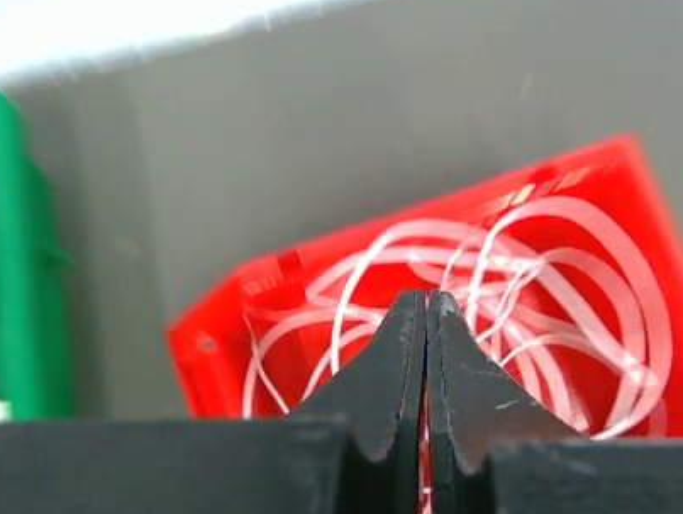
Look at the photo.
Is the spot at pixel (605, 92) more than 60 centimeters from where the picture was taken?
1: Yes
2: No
2
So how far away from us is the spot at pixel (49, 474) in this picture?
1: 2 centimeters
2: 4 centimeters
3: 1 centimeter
2
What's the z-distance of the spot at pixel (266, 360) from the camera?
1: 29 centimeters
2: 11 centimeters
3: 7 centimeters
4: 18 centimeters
1
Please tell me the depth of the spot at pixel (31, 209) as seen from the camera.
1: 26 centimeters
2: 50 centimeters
1
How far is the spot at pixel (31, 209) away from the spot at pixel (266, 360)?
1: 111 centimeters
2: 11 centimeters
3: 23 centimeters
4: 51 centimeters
2
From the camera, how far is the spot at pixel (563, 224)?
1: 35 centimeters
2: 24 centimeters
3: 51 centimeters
2
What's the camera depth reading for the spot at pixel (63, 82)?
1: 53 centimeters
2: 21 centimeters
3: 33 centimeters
3
